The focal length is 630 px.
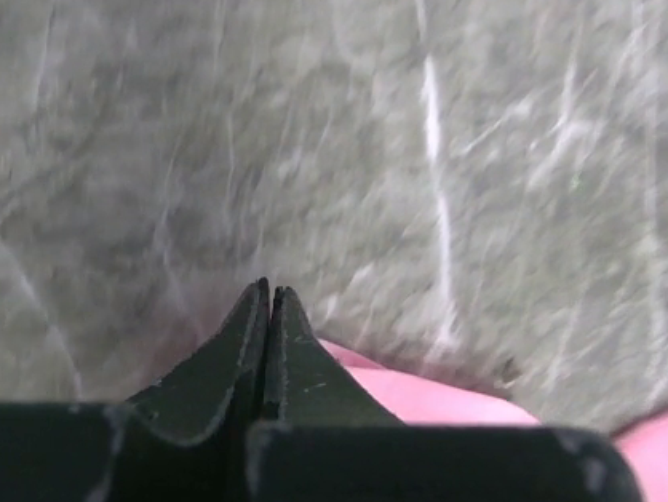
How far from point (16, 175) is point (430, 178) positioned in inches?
4.80

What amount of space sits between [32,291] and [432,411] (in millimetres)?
136

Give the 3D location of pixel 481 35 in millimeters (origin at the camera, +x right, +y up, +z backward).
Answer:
(47, 68, -198)

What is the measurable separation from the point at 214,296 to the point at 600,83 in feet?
0.53

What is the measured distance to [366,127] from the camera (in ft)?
0.61

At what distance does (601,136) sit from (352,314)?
0.396ft

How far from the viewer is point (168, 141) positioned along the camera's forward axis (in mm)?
156

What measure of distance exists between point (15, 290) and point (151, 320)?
0.04m

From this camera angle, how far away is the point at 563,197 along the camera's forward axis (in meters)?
0.24

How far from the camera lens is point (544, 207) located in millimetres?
234

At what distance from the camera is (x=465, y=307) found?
226mm

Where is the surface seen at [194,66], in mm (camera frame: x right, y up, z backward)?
(-35, 47, -154)

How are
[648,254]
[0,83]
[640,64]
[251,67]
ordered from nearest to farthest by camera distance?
[0,83]
[251,67]
[640,64]
[648,254]

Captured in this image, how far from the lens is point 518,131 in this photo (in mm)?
217

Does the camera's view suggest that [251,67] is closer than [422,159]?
Yes

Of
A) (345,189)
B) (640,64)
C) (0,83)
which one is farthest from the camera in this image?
(640,64)

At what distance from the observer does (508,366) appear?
247 millimetres

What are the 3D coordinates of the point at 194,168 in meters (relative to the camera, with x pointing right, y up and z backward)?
(-0.037, 0.022, -0.161)

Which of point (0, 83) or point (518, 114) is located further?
point (518, 114)

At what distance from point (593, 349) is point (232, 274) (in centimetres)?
17.3

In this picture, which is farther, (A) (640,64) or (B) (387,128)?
(A) (640,64)

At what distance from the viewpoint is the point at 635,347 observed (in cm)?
28.8

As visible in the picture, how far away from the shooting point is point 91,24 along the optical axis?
0.457ft
